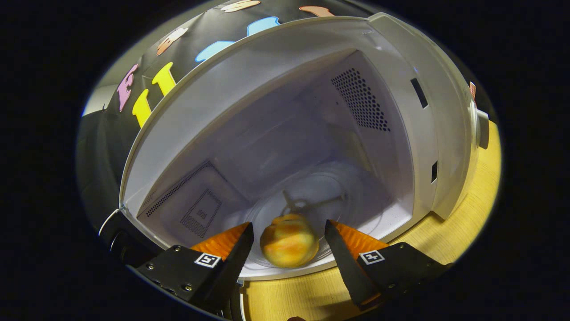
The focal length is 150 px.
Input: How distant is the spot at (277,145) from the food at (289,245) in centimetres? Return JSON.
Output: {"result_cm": 21.6}
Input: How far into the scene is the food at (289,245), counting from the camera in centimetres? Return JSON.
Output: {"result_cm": 10.8}
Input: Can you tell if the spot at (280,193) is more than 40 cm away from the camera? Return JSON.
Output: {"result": false}
